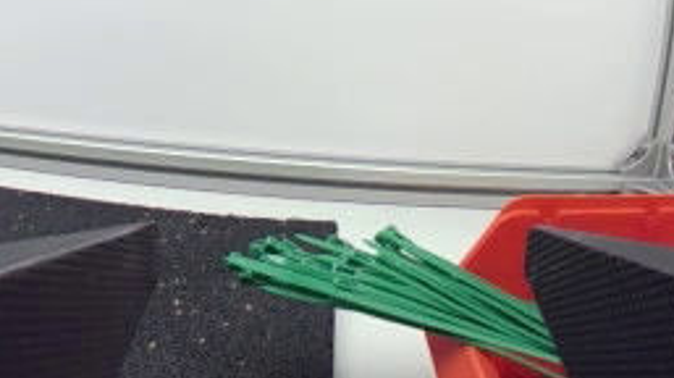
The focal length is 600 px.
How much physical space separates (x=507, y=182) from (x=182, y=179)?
0.341 meters

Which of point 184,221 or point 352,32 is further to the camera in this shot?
point 352,32

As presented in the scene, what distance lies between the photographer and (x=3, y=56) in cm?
60.8

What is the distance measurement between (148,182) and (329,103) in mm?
210

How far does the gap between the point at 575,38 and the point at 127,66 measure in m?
0.490

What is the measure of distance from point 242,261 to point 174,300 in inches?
5.87

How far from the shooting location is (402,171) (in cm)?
60.8

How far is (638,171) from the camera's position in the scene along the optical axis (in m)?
0.609

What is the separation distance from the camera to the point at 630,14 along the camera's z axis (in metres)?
0.582

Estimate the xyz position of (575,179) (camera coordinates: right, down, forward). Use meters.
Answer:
(0.258, -0.004, 0.613)

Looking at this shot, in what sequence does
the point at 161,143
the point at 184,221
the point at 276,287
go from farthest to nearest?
1. the point at 161,143
2. the point at 184,221
3. the point at 276,287

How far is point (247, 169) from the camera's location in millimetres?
609

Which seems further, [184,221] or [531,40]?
[531,40]

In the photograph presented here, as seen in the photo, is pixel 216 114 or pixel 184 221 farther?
pixel 216 114

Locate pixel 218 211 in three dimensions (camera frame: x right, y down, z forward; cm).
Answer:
(-11.3, 2.3, 56.8)

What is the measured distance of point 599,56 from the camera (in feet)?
1.970

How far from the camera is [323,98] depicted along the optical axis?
62.4cm

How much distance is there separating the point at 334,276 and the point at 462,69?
0.388m

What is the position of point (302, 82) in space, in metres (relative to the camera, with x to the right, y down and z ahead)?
(-0.036, -0.111, 0.617)

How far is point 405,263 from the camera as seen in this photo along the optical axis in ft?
1.045

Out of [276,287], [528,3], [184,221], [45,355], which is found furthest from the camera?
[528,3]

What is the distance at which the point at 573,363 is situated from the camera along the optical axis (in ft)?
0.293

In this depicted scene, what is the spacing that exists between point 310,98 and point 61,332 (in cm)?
56.2
